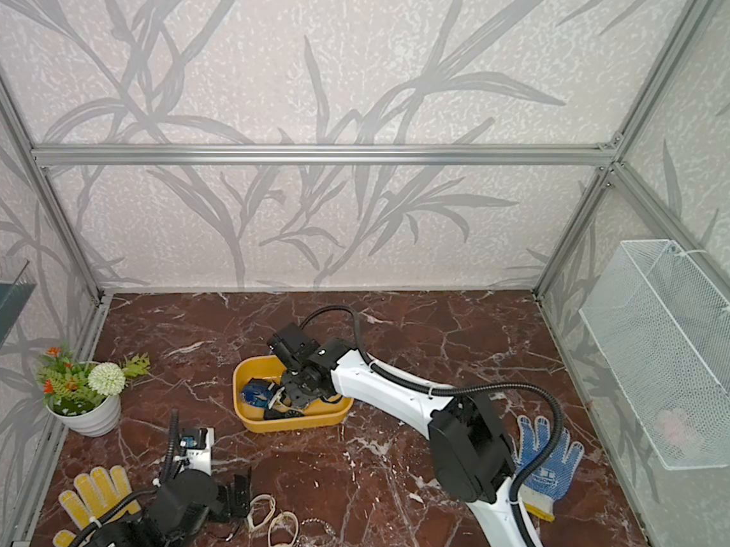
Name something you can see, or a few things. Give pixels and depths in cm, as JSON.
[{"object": "silver chain bracelet watch", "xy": [329, 528], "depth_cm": 84.4}, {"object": "white wire mesh basket", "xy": [685, 389], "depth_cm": 79.9}, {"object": "potted artificial flower plant", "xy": [86, 400], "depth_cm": 90.1}, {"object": "horizontal aluminium frame bar", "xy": [560, 154], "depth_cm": 95.6}]
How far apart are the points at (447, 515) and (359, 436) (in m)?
0.219
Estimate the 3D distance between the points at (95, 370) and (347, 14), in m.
0.768
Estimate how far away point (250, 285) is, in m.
1.270
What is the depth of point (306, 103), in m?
0.907
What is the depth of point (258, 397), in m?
1.004
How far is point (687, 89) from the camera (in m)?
0.817
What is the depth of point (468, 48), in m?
0.836
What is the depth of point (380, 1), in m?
0.778
